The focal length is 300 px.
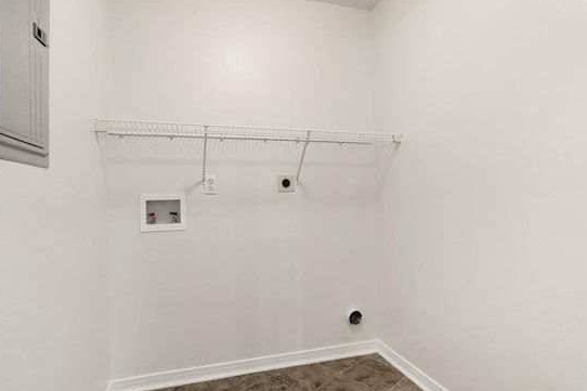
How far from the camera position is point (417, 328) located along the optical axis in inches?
75.2

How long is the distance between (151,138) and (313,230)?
4.01 feet

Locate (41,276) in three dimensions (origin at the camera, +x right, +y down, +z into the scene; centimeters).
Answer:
(-79, 25, 94)

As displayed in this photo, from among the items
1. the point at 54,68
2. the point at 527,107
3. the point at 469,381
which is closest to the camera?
the point at 54,68

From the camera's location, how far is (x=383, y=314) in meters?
2.25

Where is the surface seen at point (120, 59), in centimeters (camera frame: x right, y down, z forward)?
(-105, -83, 180)

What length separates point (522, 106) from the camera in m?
1.28

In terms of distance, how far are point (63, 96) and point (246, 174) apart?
1.07 meters

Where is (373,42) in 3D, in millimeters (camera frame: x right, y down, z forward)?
(607, -1172, 2316)

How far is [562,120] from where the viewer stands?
1.15 meters

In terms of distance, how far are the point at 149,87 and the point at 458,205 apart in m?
1.91

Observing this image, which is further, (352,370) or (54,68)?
(352,370)

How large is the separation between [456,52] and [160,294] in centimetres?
218

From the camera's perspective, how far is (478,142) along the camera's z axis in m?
1.49

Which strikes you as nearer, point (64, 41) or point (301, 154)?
point (64, 41)

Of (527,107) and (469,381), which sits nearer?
(527,107)

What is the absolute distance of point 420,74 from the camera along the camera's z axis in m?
1.87

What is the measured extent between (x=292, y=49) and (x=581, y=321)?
207cm

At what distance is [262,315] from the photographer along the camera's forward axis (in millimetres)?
2055

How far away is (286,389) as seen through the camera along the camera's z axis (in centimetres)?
183

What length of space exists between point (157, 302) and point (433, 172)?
1830 millimetres

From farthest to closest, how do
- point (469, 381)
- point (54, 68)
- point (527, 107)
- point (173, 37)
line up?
1. point (173, 37)
2. point (469, 381)
3. point (527, 107)
4. point (54, 68)

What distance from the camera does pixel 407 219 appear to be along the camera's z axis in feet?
6.51
